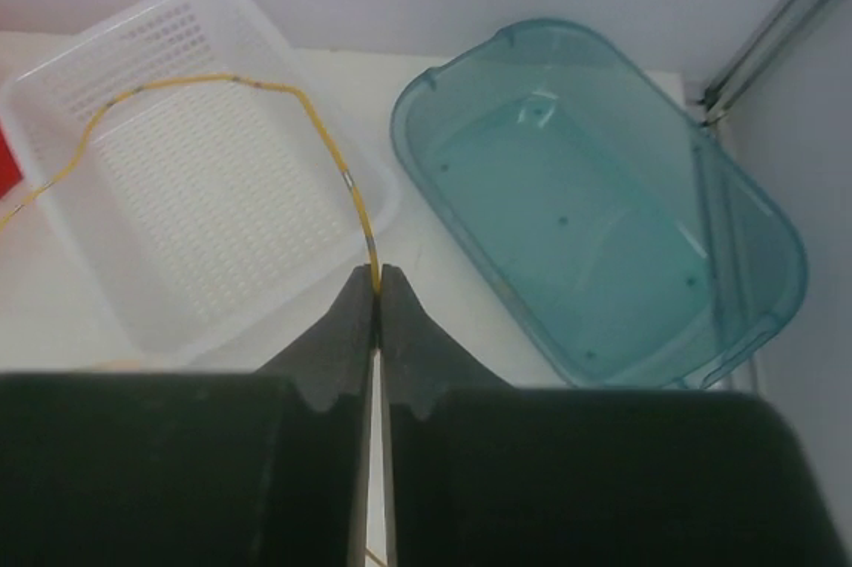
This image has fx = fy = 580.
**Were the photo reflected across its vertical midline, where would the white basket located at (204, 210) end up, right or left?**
right

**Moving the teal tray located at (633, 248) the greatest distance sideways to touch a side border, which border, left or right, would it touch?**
left

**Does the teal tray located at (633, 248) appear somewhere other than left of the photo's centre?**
yes

